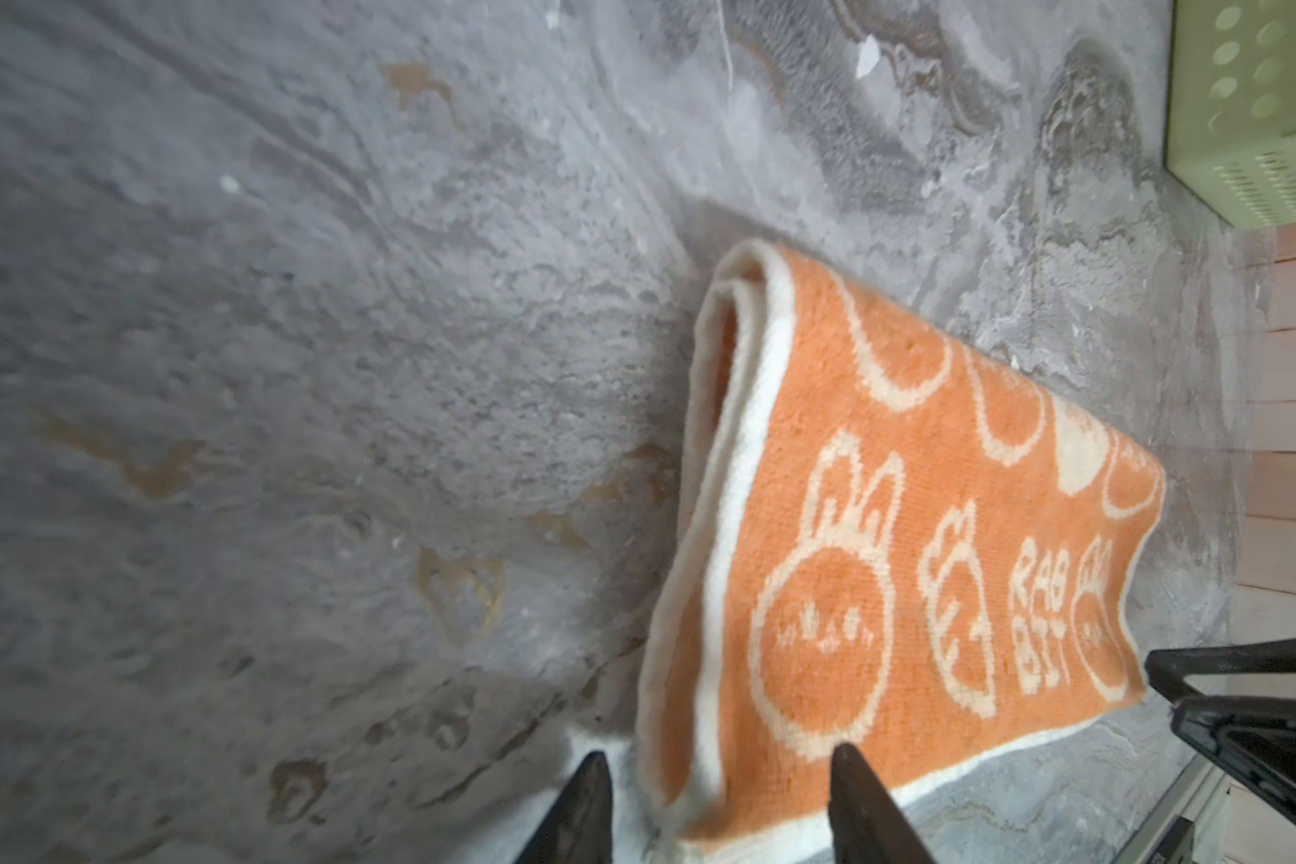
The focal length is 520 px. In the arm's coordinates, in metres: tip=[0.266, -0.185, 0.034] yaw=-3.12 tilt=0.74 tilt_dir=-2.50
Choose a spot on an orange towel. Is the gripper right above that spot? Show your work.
Orange towel: at (918, 514)
Spot straight below the gripper: (700, 765)
Error right in the picture ≈ 0.073 m
Error up in the picture ≈ 0.038 m
Picture right, in the arm's axes = (cos(yaw), sin(yaw)) = (cos(-3.12), sin(-3.12)) = (-1.000, -0.022)
Picture up, in the arm's axes = (-sin(yaw), cos(yaw)) = (0.022, -1.000)
Move = error right × picture right + error up × picture up = 0.073 × (-1.000, -0.022) + 0.038 × (0.022, -1.000) = (-0.072, -0.040) m
Goal = tip + move = (0.266, -0.185) + (-0.072, -0.040) = (0.194, -0.225) m
Length of the move = √((-0.072)² + (-0.040)²) = 0.082 m
Lined up (within 0.02 m)? 0.082 ≥ 0.02, so no
